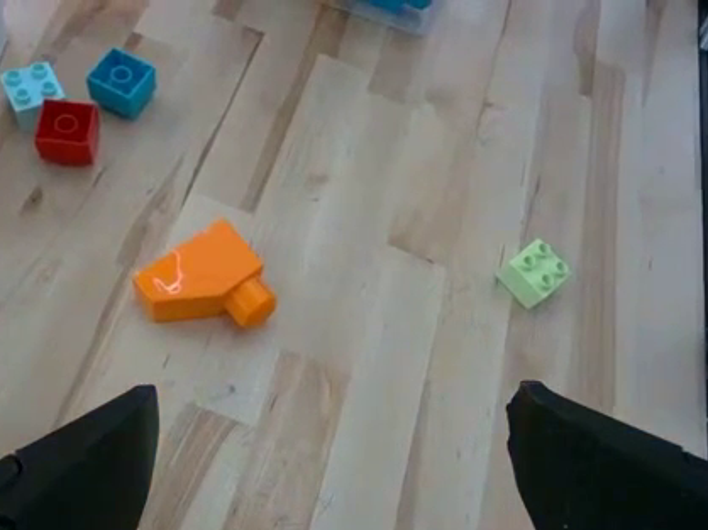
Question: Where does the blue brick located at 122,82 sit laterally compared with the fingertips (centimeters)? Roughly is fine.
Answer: left 11

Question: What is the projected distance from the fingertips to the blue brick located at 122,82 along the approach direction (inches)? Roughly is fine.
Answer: 11

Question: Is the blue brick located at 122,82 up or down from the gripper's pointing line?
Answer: up

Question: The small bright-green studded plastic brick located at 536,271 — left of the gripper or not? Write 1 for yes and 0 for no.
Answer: 0

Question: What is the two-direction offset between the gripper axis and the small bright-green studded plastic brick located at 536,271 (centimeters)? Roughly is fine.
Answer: right 15, down 4

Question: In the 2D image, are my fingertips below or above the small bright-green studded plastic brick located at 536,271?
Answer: below

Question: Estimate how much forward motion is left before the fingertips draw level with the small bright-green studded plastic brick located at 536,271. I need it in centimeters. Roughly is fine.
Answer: 24

